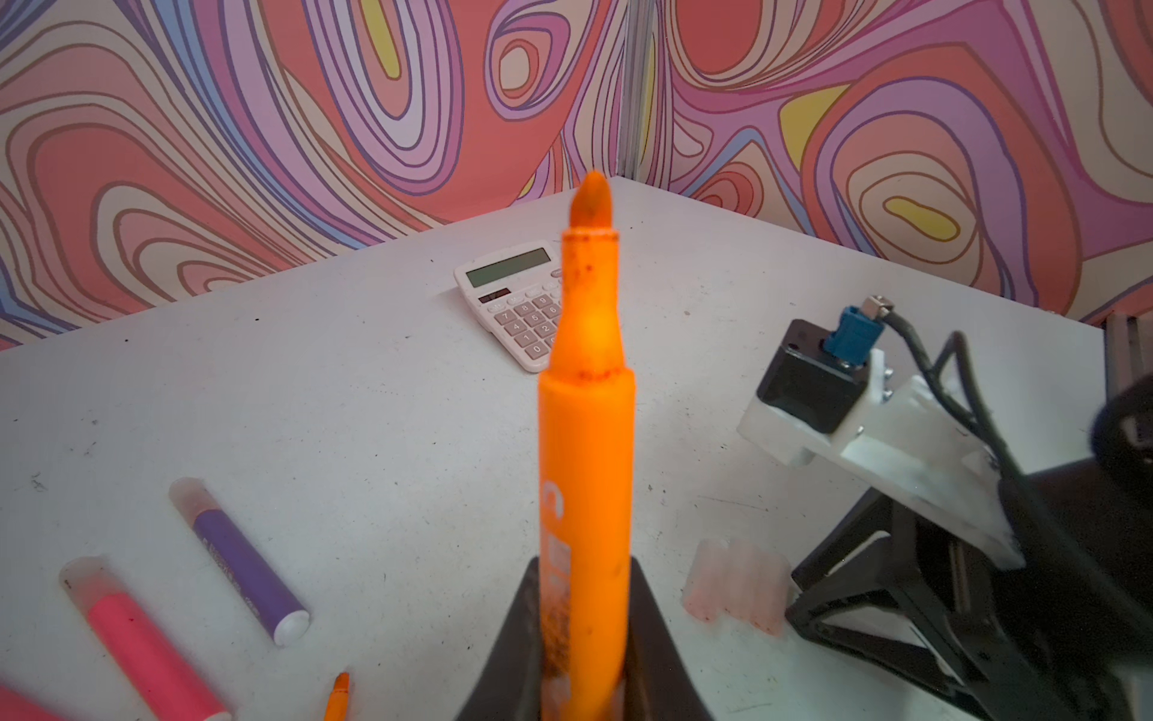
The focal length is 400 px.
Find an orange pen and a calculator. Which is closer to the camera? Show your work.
Orange pen: pixel (586, 381), depth ≈ 5.6 cm
Calculator: pixel (510, 283), depth ≈ 41.8 cm
Depths: 5.6 < 41.8
Closer: orange pen
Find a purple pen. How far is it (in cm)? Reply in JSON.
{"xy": [262, 589], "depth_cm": 20.4}
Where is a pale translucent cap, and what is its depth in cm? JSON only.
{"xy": [190, 497], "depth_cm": 24.7}
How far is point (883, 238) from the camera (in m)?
0.595
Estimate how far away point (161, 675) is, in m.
0.178
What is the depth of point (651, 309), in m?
0.440
